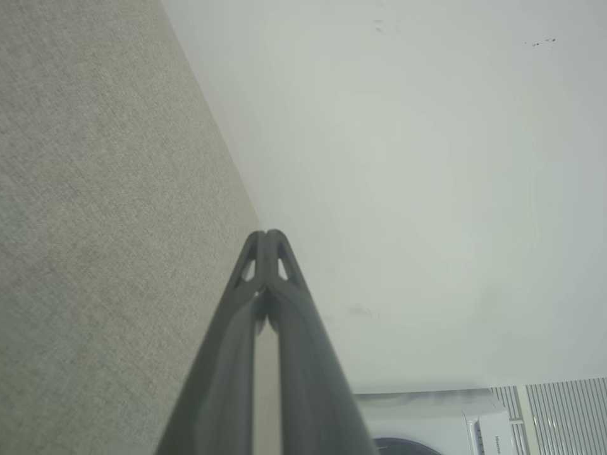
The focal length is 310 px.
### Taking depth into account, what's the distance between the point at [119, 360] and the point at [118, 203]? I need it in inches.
~3.7 inches

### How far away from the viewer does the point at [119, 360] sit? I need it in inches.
~6.7 inches

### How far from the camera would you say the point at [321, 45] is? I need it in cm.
~50.8 centimetres

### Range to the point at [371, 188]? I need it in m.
~0.674 metres

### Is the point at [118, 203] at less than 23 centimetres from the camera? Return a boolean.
True

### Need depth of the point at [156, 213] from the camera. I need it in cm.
~21.8 centimetres

